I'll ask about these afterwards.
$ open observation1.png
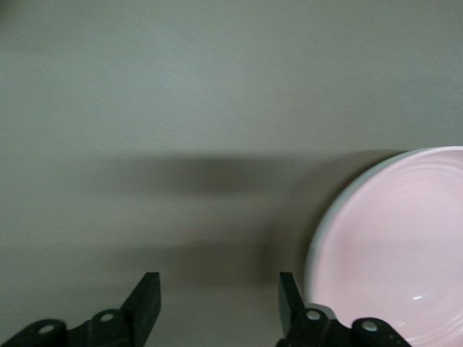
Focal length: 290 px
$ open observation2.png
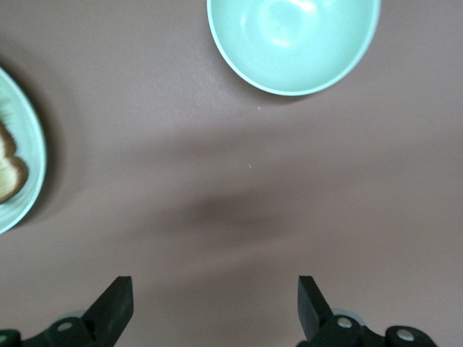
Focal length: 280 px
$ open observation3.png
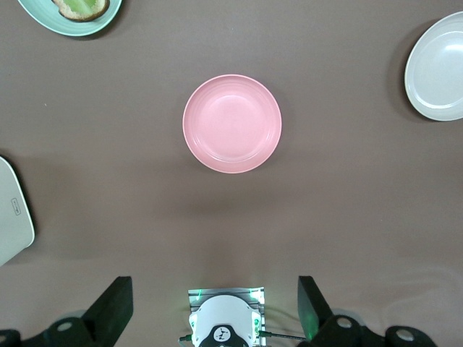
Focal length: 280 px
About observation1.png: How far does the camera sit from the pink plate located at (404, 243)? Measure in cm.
24.0
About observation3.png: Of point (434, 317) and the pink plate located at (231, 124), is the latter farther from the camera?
No.
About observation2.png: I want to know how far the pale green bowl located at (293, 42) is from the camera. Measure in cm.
27.0
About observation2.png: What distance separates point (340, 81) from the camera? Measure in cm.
28.4
